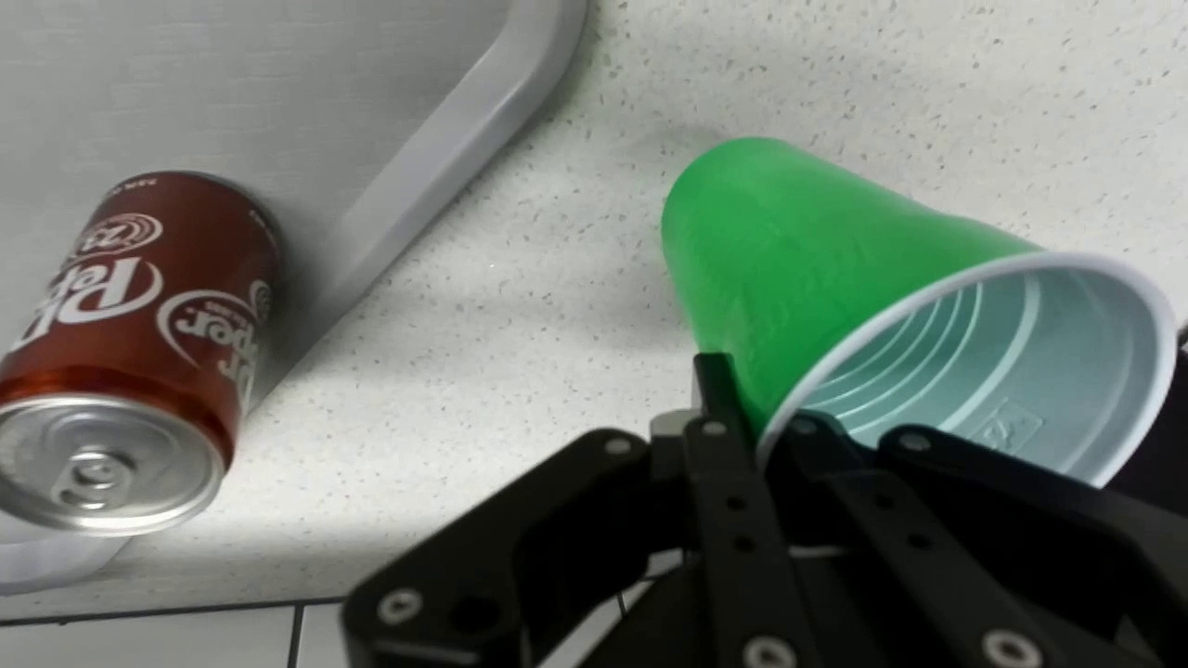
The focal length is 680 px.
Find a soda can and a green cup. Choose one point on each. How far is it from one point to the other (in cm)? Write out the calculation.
Soda can: pixel (130, 365), depth: about 16.2 cm
Green cup: pixel (859, 307), depth: about 12.6 cm
Offset across the image: about 16.1 cm
Depth offset = 16.2 - 12.6 = 3.6 cm
Distance = sqrt(offset across the image^2 + depth offset^2) = sqrt(16.1^2 + 3.6^2) = 16.5 cm
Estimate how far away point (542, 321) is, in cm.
30.6
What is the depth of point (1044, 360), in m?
0.164
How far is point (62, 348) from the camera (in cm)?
16.0
